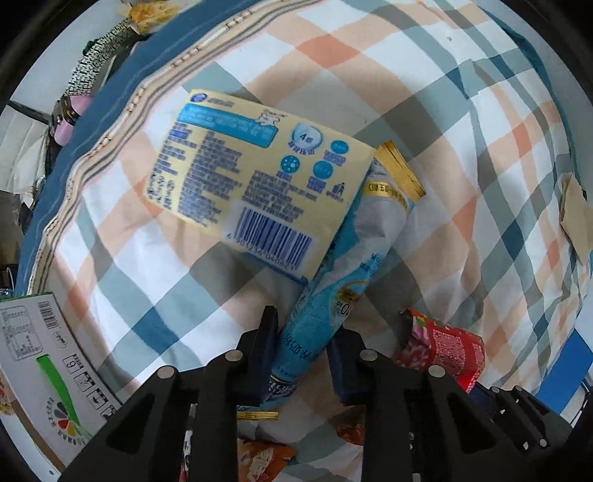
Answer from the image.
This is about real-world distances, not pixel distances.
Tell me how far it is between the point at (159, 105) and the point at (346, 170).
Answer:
122 millimetres.
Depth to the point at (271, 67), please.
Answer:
98 millimetres.
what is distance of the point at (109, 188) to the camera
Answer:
104 millimetres.
